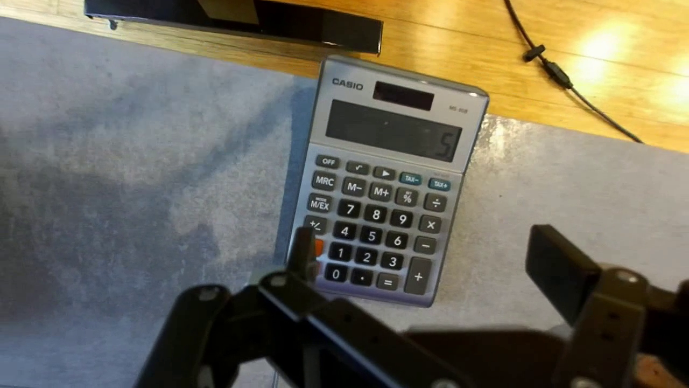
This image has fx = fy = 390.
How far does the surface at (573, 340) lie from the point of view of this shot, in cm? It's 8.0 centimetres away.
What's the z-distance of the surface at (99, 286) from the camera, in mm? Looks like 249 millimetres.
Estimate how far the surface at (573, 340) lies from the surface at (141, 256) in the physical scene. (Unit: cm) That's roughly 24.5 centimetres.
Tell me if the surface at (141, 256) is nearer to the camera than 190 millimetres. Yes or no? No.
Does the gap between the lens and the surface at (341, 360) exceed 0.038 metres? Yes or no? Yes.
